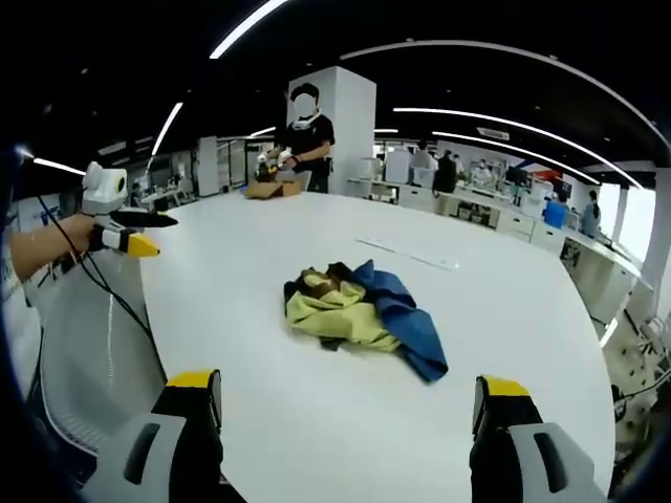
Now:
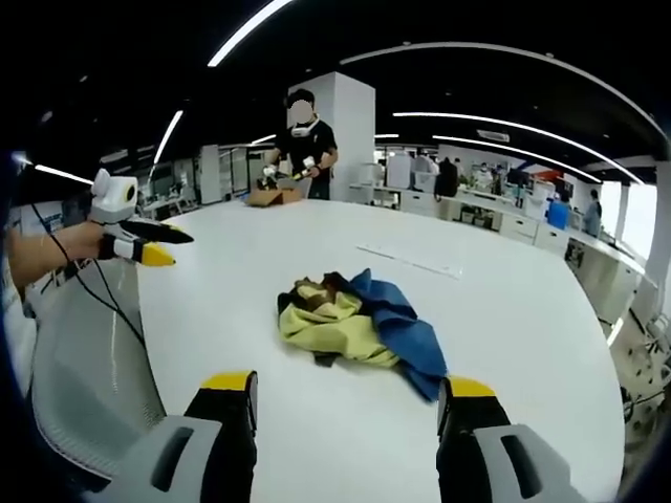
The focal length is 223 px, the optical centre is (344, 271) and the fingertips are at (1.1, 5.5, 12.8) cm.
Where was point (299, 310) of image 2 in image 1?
[306, 298]
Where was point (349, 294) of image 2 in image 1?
[353, 283]
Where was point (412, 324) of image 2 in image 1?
[411, 312]
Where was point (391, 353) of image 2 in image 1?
[393, 338]
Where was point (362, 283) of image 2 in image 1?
[365, 273]
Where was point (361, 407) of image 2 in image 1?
[365, 388]
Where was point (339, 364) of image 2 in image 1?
[344, 348]
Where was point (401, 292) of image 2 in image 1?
[401, 283]
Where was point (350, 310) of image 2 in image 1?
[355, 298]
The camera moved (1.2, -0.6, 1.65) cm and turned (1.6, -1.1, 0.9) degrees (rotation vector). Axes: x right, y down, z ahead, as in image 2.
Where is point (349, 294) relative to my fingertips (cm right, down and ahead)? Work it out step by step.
Same point in image 1: (353, 283)
Lens distortion: small
Without the rotation = (353, 283) rotated by (-1.6, 1.1, -0.9) degrees = (358, 289)
Disparity in x = 358 - 349 = 9 px, too small to triangulate
Estimated depth ≈ 30.7 cm
Right of the camera = (x - centre x) · depth / focal length = (349 - 344) · 30.7 / 223 = 0.7 cm
Down from the camera = (y - centre y) · depth / focal length = (294 - 271) · 30.7 / 223 = 3.2 cm
From the fingertips = (right, down, depth) - fingertips = (0.7, 3.2, 30.7) - (1.1, 5.5, 12.8) = (-0.4, -2.3, 17.9) cm
Would the fingertips close on that exact spot? no
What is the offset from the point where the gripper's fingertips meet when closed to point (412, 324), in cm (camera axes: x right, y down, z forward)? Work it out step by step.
Same point in image 1: (411, 312)
Lens distortion: small
Without the rotation = (411, 312) rotated by (-1.6, 1.1, -0.9) degrees = (417, 318)
Disparity in y = 318 - 324 = -6 px, too small to triangulate
Estimated depth ≈ 26.7 cm
Right of the camera ≈ 8.7 cm
Down from the camera ≈ 6.7 cm
From the fingertips = (right, down, depth) - fingertips = (8.7, 6.7, 26.7) - (1.1, 5.5, 12.8) = (7.6, 1.2, 13.9) cm
Would the fingertips close on that exact spot? no
